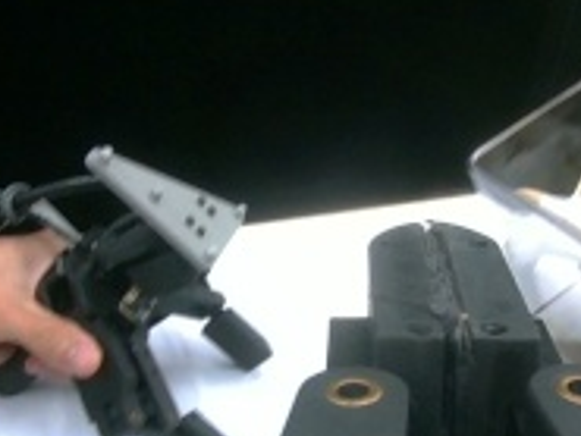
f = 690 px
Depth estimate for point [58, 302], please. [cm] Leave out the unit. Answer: 33.3
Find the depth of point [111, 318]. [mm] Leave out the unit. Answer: 329
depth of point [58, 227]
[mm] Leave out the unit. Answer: 370
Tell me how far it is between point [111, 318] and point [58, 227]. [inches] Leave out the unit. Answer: 2.7
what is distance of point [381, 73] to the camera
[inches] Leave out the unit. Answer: 39.9
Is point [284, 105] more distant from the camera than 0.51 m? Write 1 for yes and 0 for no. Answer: 1
